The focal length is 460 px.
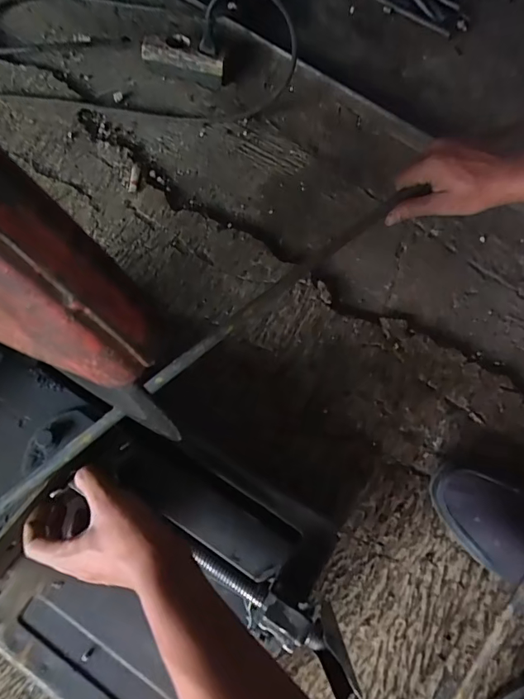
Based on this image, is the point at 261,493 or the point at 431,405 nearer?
the point at 261,493

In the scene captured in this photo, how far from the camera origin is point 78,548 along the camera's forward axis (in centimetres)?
35.3

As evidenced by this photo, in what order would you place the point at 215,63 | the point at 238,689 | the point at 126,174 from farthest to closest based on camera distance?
the point at 215,63 > the point at 126,174 > the point at 238,689

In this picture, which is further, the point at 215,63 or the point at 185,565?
the point at 215,63

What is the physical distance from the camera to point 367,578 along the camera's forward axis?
1.649ft

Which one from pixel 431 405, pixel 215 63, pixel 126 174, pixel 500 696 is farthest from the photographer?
pixel 215 63

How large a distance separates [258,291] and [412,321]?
0.707 feet

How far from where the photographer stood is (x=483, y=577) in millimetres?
507

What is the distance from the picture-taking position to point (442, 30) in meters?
0.971

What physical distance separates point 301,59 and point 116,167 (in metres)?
0.401

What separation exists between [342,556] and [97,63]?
89.1 centimetres

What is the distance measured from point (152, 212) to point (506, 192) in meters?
0.462

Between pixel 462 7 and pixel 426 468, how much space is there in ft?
3.585

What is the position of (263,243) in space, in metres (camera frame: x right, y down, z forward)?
(0.002, -0.154, 0.671)

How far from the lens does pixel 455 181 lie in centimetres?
45.5

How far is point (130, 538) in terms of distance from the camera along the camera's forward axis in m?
0.335

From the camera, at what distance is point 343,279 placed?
25.96 inches

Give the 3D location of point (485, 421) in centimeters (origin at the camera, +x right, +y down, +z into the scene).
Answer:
(27.8, 9.0, 57.5)

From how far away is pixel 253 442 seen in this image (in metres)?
0.549

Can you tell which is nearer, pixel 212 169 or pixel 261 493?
pixel 261 493

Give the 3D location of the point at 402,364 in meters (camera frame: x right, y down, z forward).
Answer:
(0.183, 0.020, 0.599)

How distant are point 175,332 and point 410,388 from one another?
30.8 cm

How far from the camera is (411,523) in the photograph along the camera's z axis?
1.722 ft
